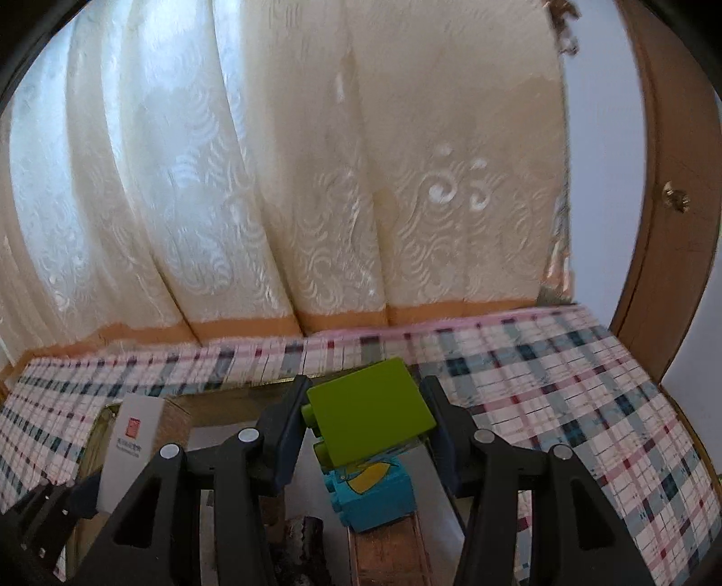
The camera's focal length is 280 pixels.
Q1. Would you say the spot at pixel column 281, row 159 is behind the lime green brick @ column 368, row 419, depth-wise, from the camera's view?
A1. yes

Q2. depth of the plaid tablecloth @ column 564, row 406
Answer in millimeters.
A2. approx. 196 mm

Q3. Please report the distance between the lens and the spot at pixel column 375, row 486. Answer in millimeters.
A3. approx. 119 mm

